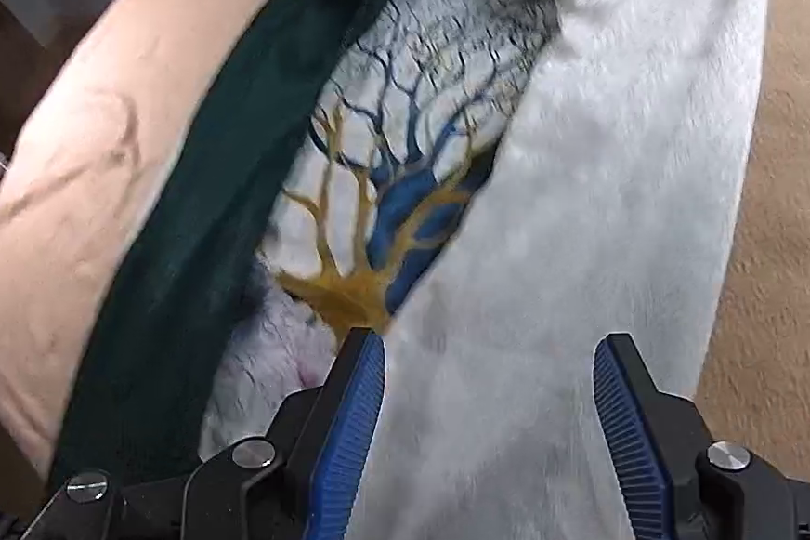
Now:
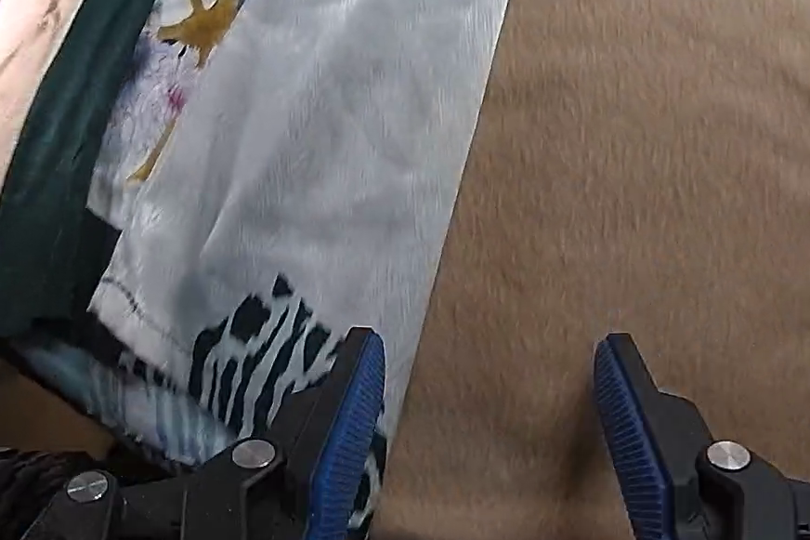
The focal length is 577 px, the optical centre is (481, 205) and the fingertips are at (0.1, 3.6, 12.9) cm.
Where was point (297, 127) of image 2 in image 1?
[464, 491]
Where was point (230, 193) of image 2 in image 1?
[386, 532]
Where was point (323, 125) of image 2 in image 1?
[491, 496]
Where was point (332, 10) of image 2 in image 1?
[504, 362]
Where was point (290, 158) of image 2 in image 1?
[455, 522]
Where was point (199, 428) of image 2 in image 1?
out of view
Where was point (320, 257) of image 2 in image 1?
out of view
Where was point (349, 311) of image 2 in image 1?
out of view
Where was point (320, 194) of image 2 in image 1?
out of view
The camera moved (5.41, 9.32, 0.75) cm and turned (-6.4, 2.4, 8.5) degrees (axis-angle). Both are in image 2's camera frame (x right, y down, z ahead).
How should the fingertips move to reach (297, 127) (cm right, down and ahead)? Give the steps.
Same point in image 1: (464, 491)
Lens distortion: too large to triangulate
Depth by eye ≈ 16.5 cm
Right of the camera ≈ -5.5 cm
Down from the camera ≈ -2.3 cm
From the fingertips = (right, down, depth) − fingertips = (-5.5, -2.3, 16.5) − (0.1, 3.6, 12.9) = (-5.6, -5.9, 3.6) cm
Between the fingers? no
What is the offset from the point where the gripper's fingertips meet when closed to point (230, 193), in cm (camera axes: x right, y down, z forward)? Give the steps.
Same point in image 1: (386, 532)
Lens distortion: too large to triangulate
Depth by eye ≈ 16.5 cm
Right of the camera ≈ -7.7 cm
Down from the camera ≈ -0.3 cm
From the fingertips = (right, down, depth) − fingertips = (-7.7, -0.3, 16.5) − (0.1, 3.6, 12.9) = (-7.8, -3.9, 3.6) cm
Between the fingers? no
